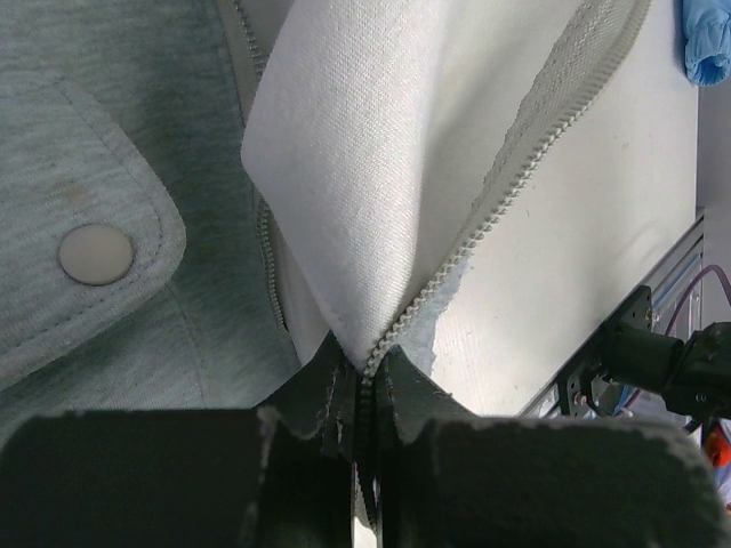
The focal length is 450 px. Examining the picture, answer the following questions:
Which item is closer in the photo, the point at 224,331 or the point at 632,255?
the point at 224,331

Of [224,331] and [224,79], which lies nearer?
[224,79]

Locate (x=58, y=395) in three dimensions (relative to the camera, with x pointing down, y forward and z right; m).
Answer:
(0.035, 0.130, -0.091)

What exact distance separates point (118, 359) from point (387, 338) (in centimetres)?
9.1

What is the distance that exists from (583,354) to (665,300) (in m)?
0.229

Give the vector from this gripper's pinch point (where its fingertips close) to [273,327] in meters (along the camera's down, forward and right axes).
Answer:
(0.005, 0.062, -0.044)

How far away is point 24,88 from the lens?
11.8 centimetres

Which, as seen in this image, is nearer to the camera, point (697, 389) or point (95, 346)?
point (95, 346)

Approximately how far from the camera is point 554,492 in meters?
0.030

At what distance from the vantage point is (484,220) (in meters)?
0.120

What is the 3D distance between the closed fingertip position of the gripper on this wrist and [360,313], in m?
0.043

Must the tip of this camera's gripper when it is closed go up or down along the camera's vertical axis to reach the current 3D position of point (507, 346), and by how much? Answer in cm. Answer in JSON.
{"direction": "down", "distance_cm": 3.8}

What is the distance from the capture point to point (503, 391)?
0.376 m

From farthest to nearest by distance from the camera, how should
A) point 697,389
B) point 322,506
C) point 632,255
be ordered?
point 632,255 > point 697,389 > point 322,506

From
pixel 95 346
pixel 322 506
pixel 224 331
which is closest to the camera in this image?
pixel 322 506

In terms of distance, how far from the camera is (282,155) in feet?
0.348

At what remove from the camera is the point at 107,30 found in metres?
0.134

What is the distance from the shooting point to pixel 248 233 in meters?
0.189

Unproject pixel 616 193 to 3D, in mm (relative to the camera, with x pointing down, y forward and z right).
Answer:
(-86, 449, 253)

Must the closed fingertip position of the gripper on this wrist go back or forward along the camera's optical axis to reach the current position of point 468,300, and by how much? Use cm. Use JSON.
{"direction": "forward", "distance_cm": 17.6}

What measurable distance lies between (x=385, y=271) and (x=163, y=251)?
0.194ft

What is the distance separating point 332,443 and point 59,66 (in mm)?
136

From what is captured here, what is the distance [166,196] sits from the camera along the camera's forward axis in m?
0.122

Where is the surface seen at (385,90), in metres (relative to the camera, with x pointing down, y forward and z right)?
(-0.043, 0.102, 0.004)

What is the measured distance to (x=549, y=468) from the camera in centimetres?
3.1

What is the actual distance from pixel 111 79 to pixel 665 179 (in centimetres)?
58.2

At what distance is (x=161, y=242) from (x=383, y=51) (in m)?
0.073
